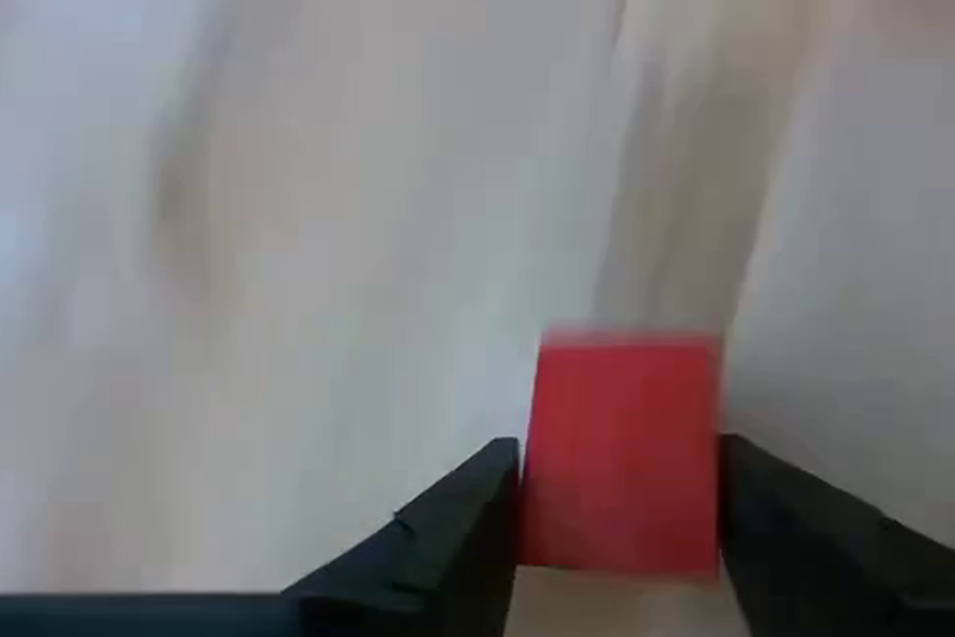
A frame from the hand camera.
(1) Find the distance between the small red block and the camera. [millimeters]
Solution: approx. 103 mm
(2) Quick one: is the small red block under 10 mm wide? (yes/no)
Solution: no
